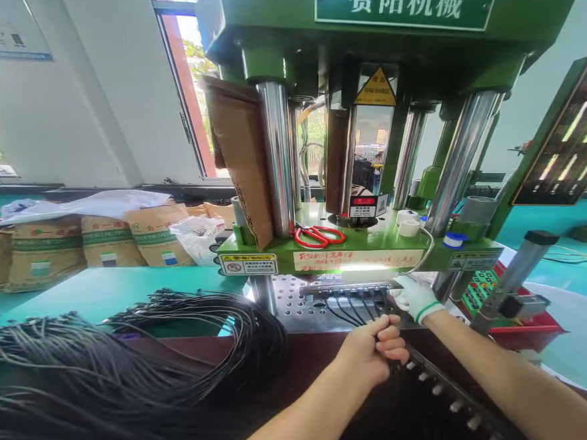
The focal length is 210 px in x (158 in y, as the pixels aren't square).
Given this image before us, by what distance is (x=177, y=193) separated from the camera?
6.840 feet

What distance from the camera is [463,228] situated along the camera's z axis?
0.296m

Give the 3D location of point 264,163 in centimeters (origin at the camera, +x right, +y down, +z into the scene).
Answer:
(-3.8, -10.3, 29.5)

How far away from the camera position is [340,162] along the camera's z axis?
0.395m

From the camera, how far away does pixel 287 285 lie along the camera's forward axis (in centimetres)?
54.7

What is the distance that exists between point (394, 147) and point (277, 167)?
0.671 ft

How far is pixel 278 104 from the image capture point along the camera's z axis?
0.251m

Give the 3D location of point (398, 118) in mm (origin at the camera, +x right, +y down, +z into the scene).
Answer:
(164, -211, 300)

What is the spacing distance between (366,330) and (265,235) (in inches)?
8.91

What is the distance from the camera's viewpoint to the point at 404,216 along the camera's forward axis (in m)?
0.369

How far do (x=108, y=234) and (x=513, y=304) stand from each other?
2.196m

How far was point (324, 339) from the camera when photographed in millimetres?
383

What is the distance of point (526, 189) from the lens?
0.841 ft

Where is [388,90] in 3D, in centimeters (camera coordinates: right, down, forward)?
(12.2, -22.2, 24.9)

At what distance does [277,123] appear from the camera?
0.263m
